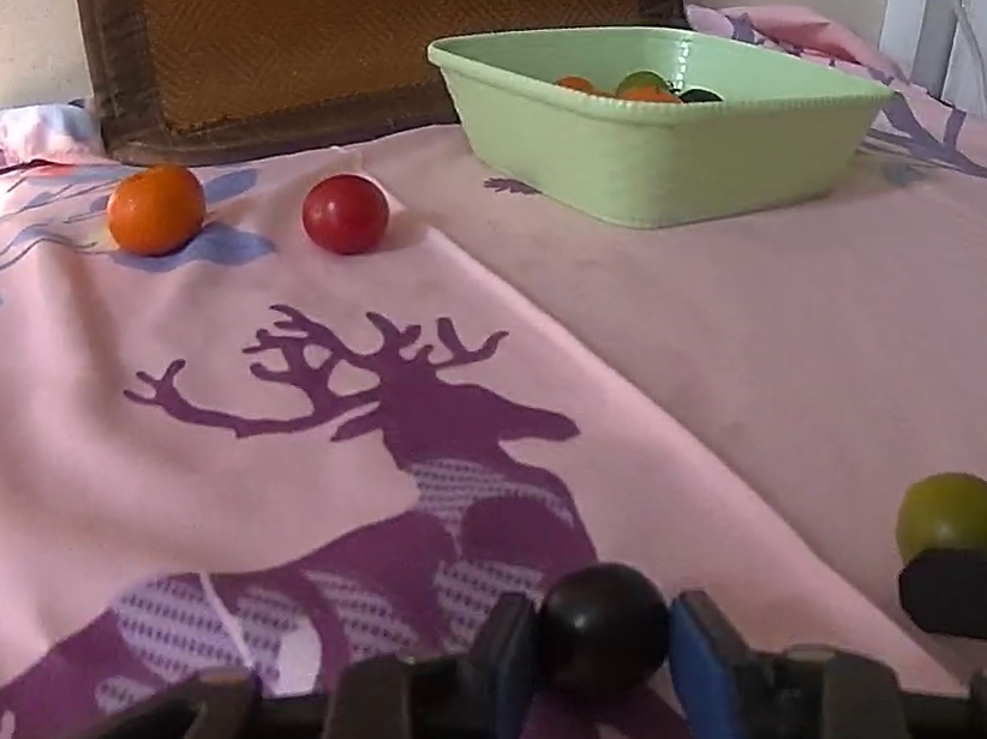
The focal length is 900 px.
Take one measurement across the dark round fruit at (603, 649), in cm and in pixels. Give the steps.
Actual size ≈ 2.4 cm
Opposite edges: (603, 564), (603, 700)
Size in the image = 700 − 564 = 136 px
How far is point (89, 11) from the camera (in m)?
0.39
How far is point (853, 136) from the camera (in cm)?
37.2
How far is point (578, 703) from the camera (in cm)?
15.9
